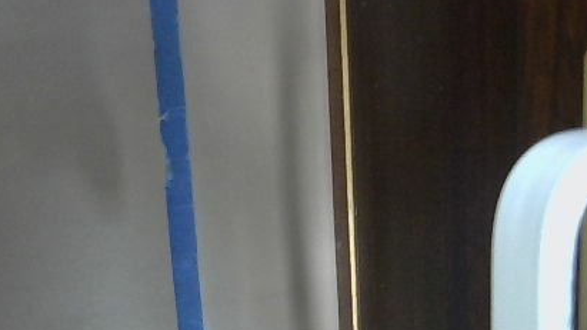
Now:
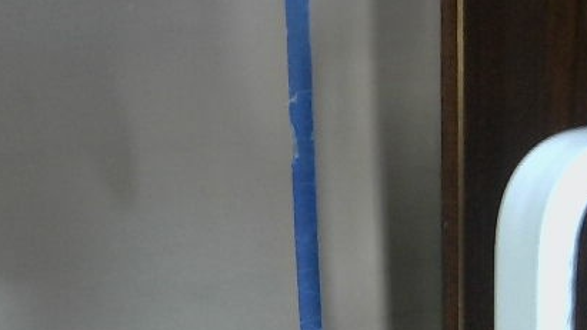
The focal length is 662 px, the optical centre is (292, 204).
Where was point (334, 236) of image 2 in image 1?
[216, 262]
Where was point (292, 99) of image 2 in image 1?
[162, 116]
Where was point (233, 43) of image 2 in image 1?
[92, 57]
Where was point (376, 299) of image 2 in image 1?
[265, 326]
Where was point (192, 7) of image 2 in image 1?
[43, 19]
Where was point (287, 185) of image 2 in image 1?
[161, 208]
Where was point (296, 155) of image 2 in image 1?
[170, 176]
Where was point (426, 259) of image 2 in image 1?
[319, 282]
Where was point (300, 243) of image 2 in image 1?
[178, 271]
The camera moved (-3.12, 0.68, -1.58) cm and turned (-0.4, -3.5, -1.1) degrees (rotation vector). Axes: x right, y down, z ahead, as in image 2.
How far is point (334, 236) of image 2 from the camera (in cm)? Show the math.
Match in image 1: (216, 262)
Lens distortion: small
Corrected for the turn = (216, 262) rotated by (0.4, 3.5, 1.1) degrees = (256, 256)
Parallax in x = 256 - 334 = -78 px
Pixels from centre = 256 - 292 = -36 px
Depth = (focal length * move right - pixels from centre * move ahead) / parallax = (662 * (-3.12) - (-36) * (-1.58)) / (-78) = (-2065.44 - 56.88) / (-78) = -2122.32 / (-78) = 27.2 cm
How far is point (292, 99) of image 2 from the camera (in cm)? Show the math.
Match in image 1: (162, 116)
Lens distortion: small
Corrected for the turn = (162, 116) rotated by (0.4, 3.5, 1.1) degrees = (205, 110)
Parallax in x = 205 - 292 = -87 px
Pixels from centre = 205 - 292 = -87 px
Depth = (focal length * move right - pixels from centre * move ahead) / parallax = (662 * (-3.12) - (-87) * (-1.58)) / (-87) = (-2065.44 - 137.46) / (-87) = -2202.9 / (-87) = 25.3 cm
